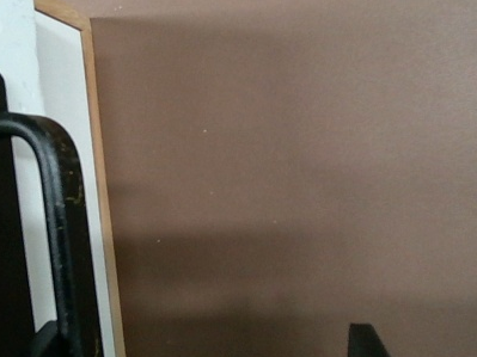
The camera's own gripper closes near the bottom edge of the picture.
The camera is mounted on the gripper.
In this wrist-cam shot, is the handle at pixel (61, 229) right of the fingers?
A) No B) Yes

A) No

